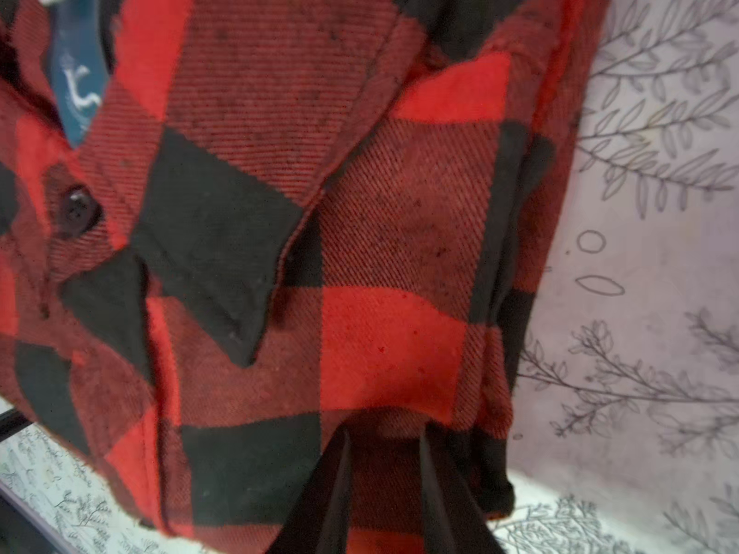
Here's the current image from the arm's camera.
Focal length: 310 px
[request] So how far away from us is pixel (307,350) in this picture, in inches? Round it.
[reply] 4 inches
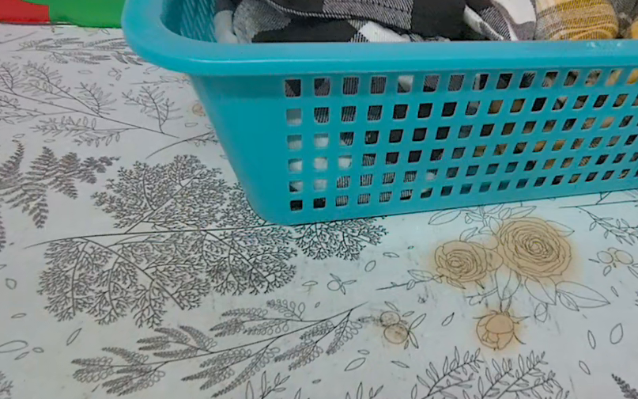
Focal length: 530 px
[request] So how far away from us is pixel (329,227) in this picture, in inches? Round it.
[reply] 11 inches
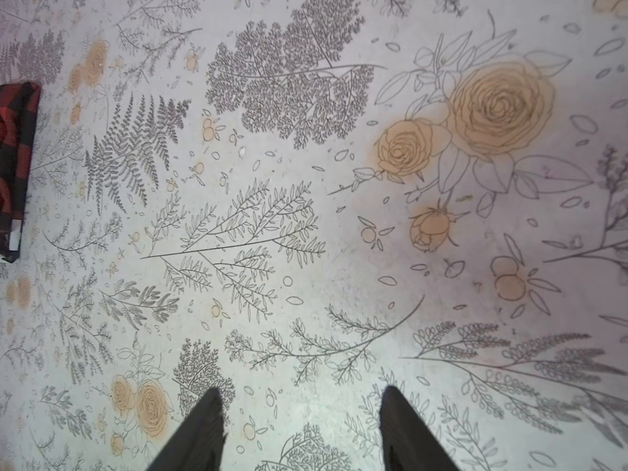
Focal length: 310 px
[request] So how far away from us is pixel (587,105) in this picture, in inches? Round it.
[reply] 5 inches
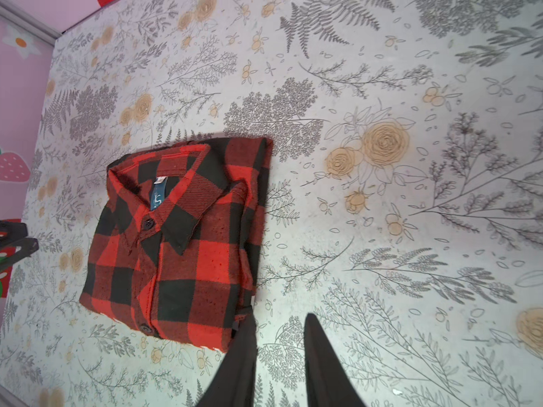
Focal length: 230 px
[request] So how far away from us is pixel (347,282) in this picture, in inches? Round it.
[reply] 8 inches
